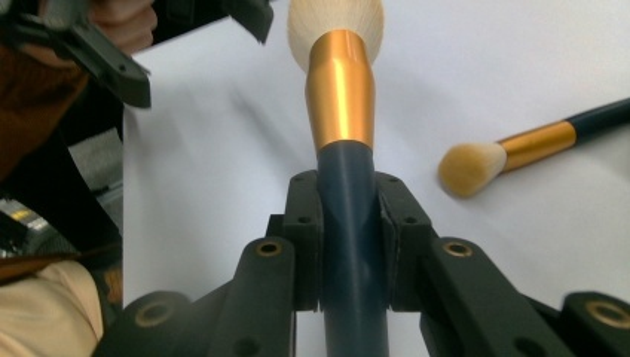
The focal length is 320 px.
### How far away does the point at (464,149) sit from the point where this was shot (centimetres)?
The point at (464,149) sits about 18.3 centimeters away.

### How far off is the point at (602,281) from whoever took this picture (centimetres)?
It's roughly 14.8 centimeters from the lens.

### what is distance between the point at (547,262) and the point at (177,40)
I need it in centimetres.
Estimated: 47.0 centimeters.

